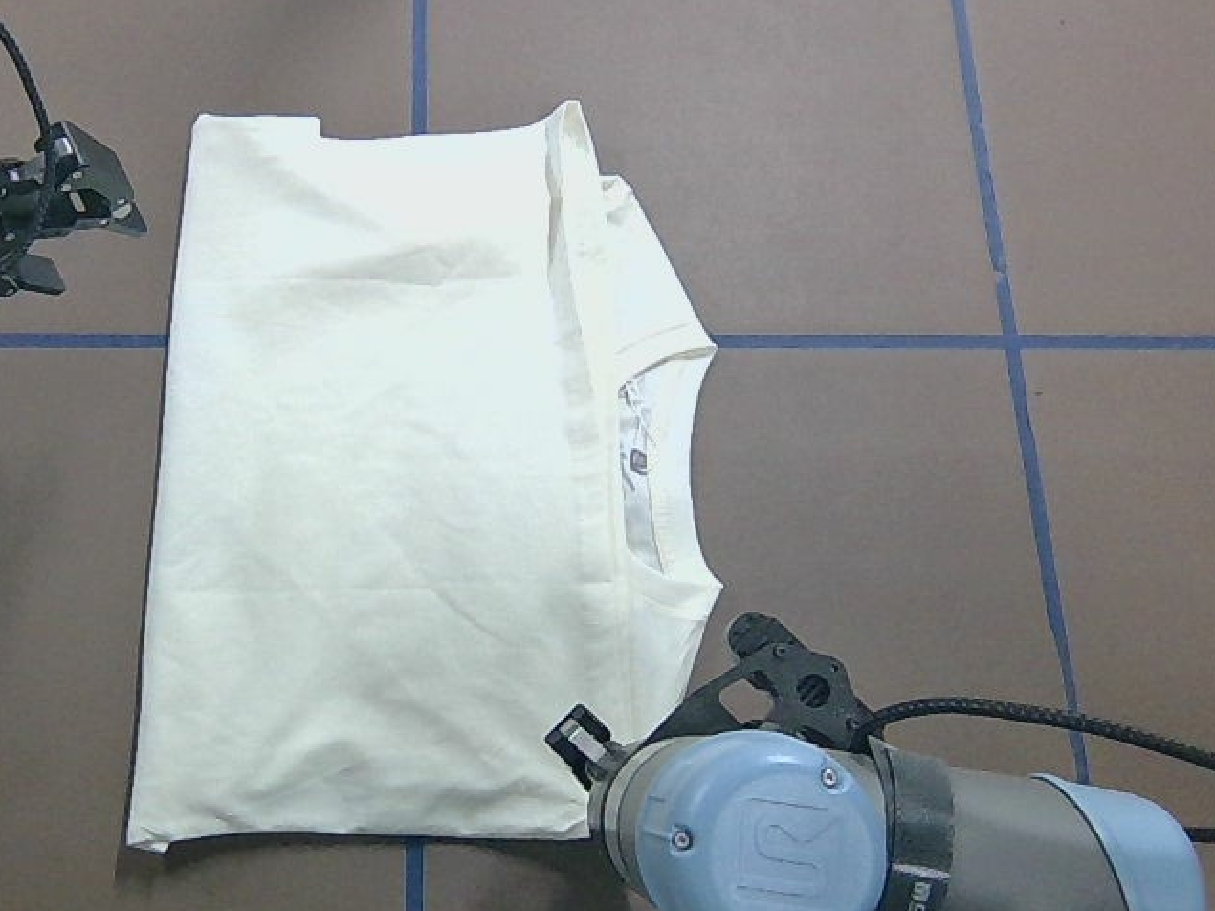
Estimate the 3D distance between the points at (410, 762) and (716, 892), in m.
0.37
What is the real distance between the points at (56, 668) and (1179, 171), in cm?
83.9
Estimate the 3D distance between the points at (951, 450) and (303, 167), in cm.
47.4
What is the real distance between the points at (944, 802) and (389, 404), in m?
0.48
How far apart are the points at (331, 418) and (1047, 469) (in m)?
0.46
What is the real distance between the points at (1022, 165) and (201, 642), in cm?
65.6
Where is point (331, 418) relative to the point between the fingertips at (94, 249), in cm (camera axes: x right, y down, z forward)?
12.6, 9.0, 10.2
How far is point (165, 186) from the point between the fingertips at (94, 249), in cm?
18.9
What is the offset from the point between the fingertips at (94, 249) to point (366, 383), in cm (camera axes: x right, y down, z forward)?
14.8, 6.6, 11.4
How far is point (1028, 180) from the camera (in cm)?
94.3
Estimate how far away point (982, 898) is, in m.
0.46
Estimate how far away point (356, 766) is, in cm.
78.6
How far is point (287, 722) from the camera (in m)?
0.79
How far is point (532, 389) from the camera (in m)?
0.88
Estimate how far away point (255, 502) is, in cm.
84.5
